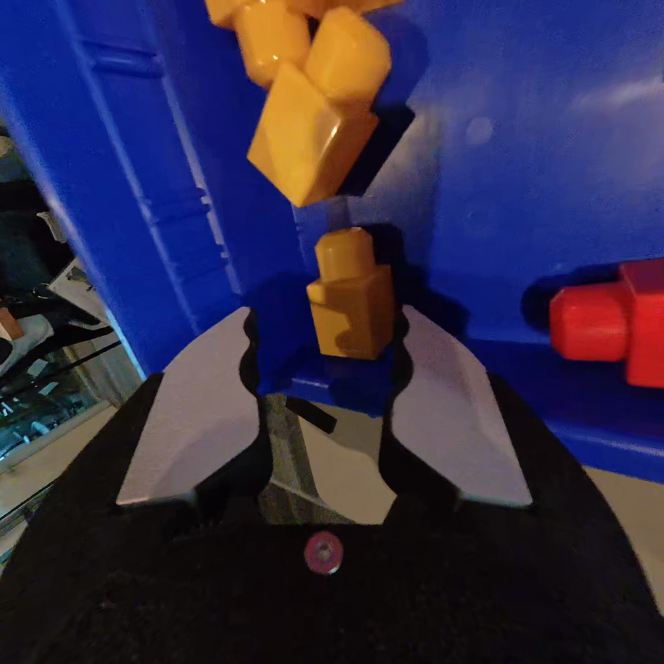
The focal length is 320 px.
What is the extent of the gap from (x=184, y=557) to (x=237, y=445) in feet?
0.078

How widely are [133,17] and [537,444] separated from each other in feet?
0.578

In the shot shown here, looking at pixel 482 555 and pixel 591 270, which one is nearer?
pixel 482 555

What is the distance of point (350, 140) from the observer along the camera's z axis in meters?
0.125

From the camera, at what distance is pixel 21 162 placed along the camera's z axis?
1.059m

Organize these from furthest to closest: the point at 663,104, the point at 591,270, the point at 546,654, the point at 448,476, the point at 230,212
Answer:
the point at 230,212 → the point at 591,270 → the point at 663,104 → the point at 448,476 → the point at 546,654

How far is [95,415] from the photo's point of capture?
124.87 inches

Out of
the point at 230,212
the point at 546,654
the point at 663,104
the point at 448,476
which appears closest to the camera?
the point at 546,654

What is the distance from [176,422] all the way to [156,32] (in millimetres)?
135

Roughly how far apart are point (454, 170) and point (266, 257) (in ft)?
0.305

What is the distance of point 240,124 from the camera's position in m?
0.142

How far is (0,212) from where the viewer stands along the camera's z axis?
952 mm

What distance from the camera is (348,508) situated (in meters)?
0.297

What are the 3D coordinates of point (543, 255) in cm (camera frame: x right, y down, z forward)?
(8.2, -3.0, 12.6)

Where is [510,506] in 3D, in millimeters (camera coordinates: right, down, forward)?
(34, 33, 61)

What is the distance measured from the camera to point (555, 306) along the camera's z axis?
114 mm

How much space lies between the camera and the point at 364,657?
0.040 m

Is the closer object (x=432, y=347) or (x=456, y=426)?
(x=456, y=426)

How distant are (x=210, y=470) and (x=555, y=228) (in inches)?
5.46

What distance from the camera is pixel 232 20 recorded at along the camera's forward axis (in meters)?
0.118

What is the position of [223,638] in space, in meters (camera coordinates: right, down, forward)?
(-0.014, 0.040, 0.040)

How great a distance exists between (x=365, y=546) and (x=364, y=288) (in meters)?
0.106
